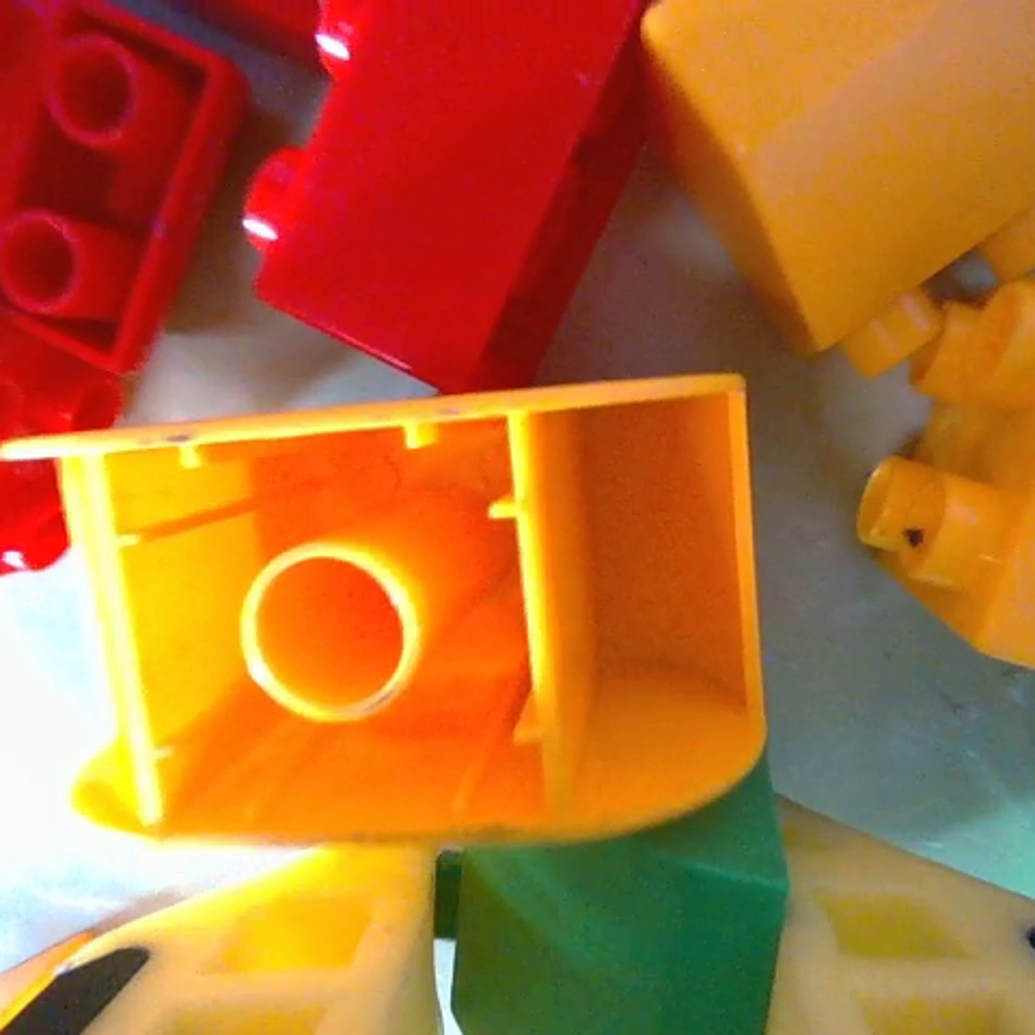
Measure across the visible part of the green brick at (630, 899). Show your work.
Actual size ≈ 2.8 cm
Endpoints: (460, 899), (785, 899)
Size in pixels = 785 - 460 = 325 px
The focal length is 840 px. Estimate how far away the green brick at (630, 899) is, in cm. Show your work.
Distance = focal length × actual size / size in pixels = 840 × 2.8 / 325 = 7.2 cm
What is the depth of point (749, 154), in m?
0.062
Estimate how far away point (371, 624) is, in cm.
7.4
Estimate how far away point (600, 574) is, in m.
0.091
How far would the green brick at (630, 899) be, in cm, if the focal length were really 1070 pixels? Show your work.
Distance = focal length × actual size / size in pixels = 1070 × 2.8 / 325 = 9.2 cm
